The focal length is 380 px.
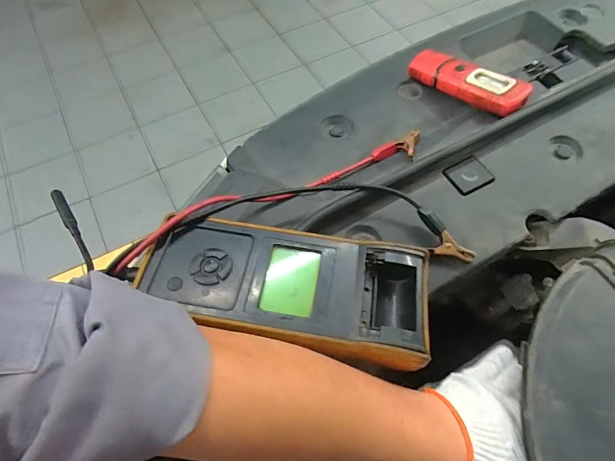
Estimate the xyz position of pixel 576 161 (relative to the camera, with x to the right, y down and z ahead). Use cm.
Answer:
(33.1, -8.5, 47.3)

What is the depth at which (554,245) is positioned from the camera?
0.438 m

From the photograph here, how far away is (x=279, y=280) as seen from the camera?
1.071 ft

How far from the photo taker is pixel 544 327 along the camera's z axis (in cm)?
33.8

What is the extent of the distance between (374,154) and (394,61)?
188 millimetres

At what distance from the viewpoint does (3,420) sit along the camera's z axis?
0.517 ft

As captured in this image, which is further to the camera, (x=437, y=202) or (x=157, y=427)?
(x=437, y=202)

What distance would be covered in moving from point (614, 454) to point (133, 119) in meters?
2.246

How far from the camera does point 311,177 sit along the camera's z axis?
0.489 m

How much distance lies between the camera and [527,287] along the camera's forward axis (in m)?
0.492

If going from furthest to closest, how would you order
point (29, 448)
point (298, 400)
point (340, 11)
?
point (340, 11) > point (298, 400) > point (29, 448)

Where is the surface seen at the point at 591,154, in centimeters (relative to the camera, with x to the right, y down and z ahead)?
(35.3, -9.5, 47.7)

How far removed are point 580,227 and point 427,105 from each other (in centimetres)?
25.3

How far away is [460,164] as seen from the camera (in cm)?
47.5

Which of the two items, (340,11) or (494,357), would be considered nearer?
(494,357)

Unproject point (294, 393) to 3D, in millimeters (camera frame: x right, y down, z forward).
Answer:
(-8, 95, 224)

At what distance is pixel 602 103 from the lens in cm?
52.5

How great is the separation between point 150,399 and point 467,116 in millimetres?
507

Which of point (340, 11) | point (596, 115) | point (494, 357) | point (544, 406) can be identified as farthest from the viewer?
point (340, 11)

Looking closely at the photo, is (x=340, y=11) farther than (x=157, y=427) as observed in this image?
Yes

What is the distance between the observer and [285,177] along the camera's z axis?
0.491m

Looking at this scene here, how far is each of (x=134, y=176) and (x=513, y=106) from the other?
5.745ft

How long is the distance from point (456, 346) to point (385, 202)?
19.9cm
